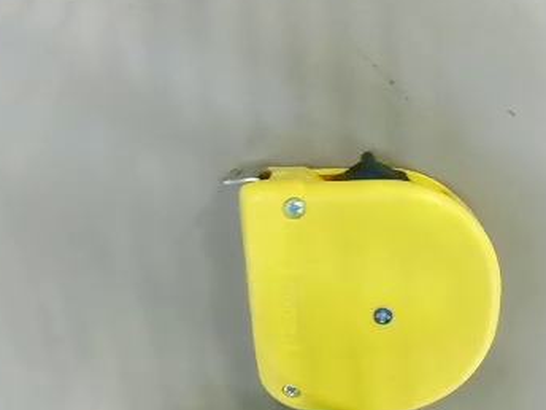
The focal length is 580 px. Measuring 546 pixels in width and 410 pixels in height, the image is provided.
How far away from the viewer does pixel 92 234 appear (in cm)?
14.6

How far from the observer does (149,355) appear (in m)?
0.15

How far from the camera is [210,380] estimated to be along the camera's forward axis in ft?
0.51

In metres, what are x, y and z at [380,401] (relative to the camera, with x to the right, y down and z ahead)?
(0.022, 0.042, 0.116)

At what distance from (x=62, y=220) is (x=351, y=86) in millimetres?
82

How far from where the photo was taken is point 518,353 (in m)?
0.14

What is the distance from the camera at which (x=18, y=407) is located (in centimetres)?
16.6

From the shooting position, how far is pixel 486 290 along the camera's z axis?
0.11 meters

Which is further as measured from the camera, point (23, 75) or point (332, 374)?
point (23, 75)

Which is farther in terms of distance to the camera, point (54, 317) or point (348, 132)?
point (54, 317)

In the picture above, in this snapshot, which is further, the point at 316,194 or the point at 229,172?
the point at 229,172

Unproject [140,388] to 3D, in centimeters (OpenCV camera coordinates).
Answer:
(-3.9, 5.2, 15.8)

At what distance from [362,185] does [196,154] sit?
48 millimetres

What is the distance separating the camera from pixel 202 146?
0.14 m

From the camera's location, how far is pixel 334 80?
0.13 m

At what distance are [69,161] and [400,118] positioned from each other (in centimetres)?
8.3

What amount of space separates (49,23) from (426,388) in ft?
0.41

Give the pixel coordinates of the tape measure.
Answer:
(372, 288)
